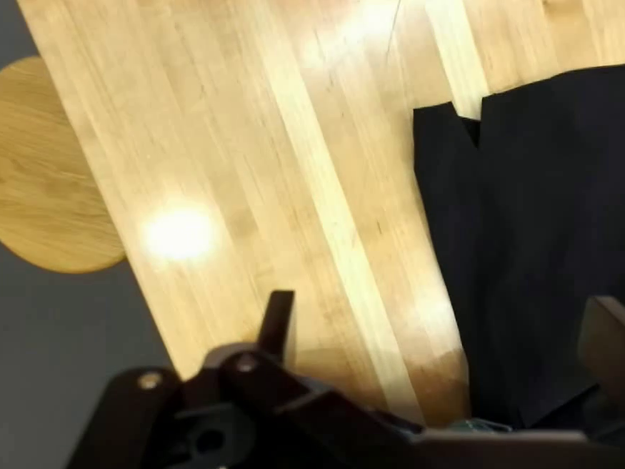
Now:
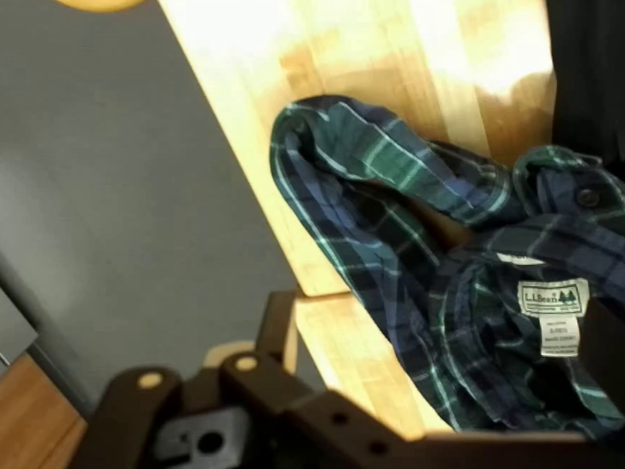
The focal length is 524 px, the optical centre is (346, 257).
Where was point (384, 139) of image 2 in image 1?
hidden
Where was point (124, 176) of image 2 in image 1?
[57, 413]
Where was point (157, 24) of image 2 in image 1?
[116, 269]
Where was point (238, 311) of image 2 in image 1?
out of view
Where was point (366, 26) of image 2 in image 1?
[315, 316]
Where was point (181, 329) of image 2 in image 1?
out of view
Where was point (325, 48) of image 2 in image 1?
hidden
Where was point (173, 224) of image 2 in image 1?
hidden
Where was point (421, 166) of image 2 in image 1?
hidden
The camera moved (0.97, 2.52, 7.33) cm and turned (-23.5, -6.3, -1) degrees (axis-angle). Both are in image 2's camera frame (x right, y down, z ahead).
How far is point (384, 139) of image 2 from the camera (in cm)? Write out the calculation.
In image 1: hidden, so can't triangulate
Estimated depth ≈ 31.9 cm
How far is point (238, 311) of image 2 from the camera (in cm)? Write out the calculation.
In image 1: out of view, so can't triangulate
Estimated depth ≈ 209.0 cm
